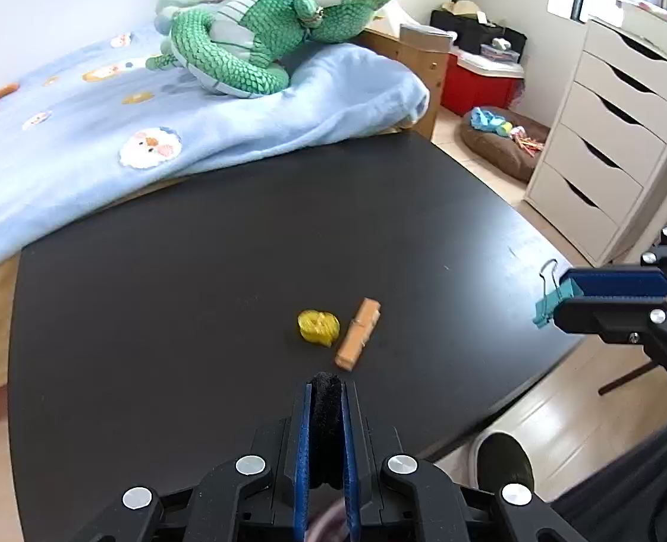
Need to know the nearer one: the orange-brown wooden clothespin-like block at pixel (358, 332) or the spot at pixel (267, 131).
orange-brown wooden clothespin-like block at pixel (358, 332)

Could you estimate how far the spot at pixel (566, 485) is from the camera, in m?
0.518

How do the black fuzzy wad at pixel (326, 419) and the pale blue blanket at pixel (42, 152) compare, which is closer to the camera?
black fuzzy wad

Tell me how far it is between the pale blue blanket at pixel (42, 152) and the green scaly plush dragon at pixel (256, 39). Measure in m.
0.405

